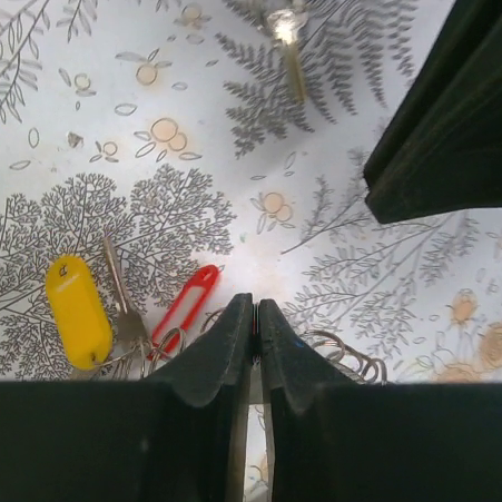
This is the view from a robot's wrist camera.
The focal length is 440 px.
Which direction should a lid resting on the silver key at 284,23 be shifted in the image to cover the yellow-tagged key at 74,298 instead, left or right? left
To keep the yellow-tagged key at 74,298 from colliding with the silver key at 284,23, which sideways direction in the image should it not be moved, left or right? right
